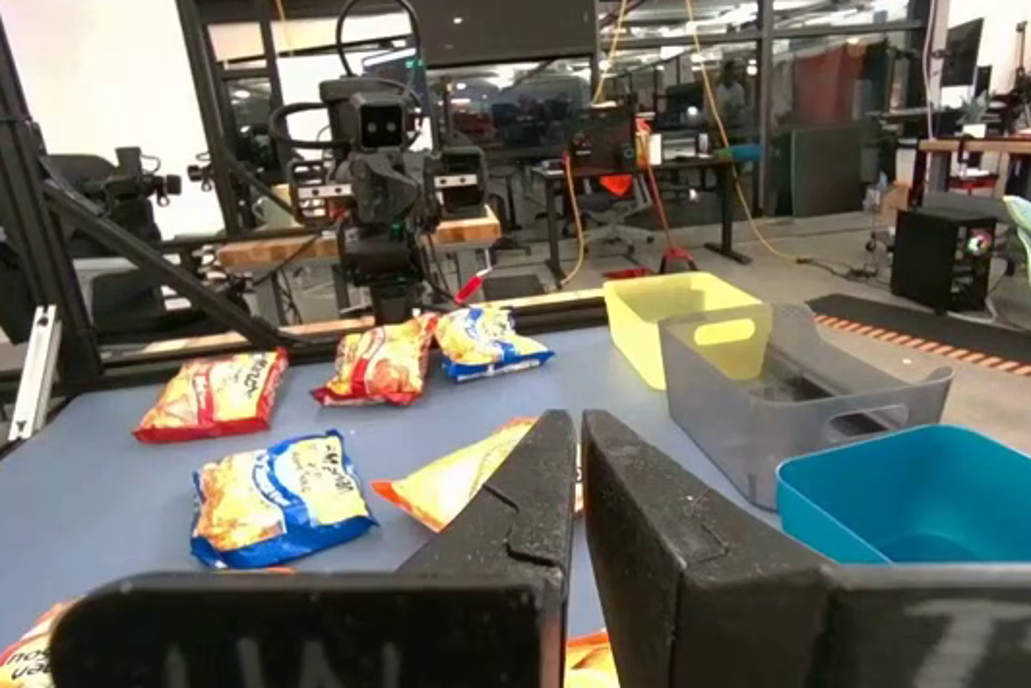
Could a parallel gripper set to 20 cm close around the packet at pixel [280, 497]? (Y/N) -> Y.
